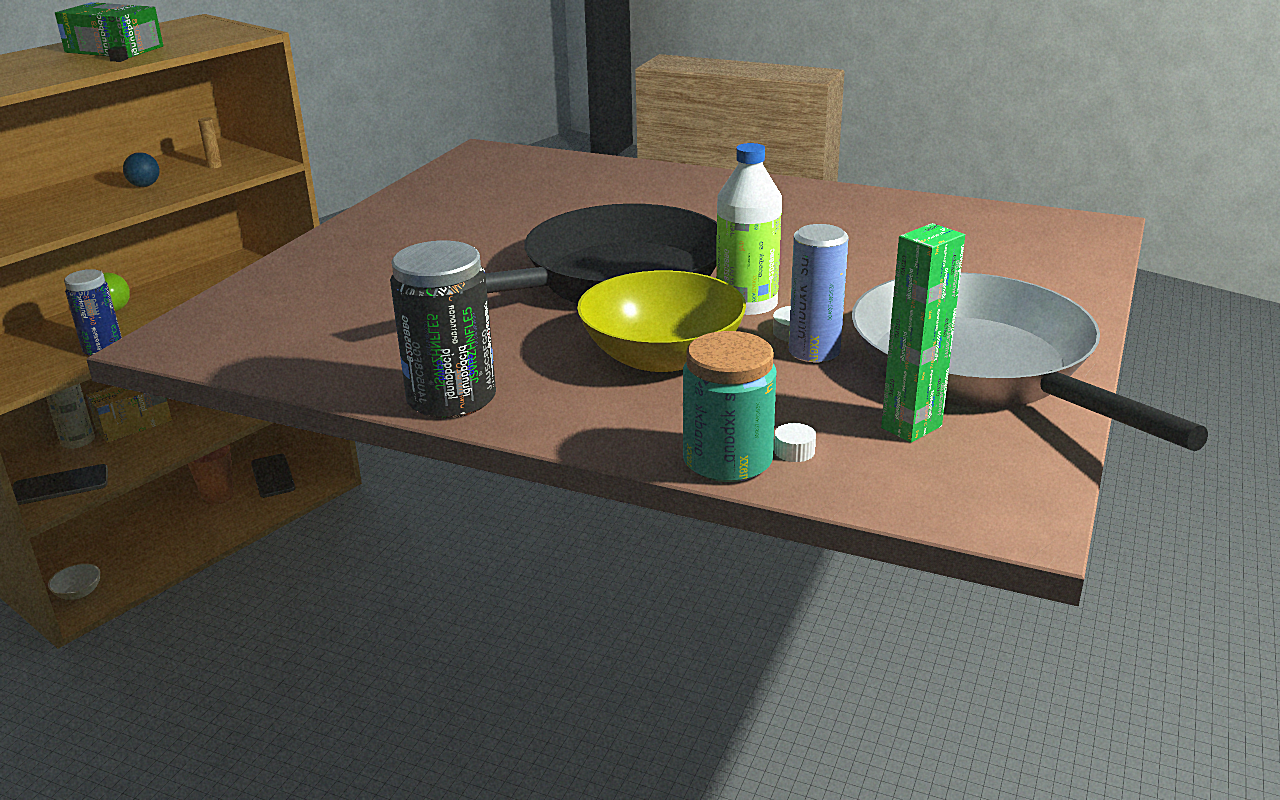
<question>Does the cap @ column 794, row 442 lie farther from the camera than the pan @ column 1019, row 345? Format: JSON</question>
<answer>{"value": false}</answer>
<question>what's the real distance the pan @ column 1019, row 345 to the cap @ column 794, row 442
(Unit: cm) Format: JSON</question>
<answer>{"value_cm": 32.8}</answer>
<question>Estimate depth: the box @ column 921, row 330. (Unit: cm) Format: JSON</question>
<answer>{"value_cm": 102.8}</answer>
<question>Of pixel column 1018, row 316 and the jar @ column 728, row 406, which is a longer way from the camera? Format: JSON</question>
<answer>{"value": "pixel column 1018, row 316"}</answer>
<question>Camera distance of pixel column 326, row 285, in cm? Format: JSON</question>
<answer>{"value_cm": 141.4}</answer>
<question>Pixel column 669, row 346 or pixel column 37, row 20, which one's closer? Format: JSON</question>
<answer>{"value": "pixel column 669, row 346"}</answer>
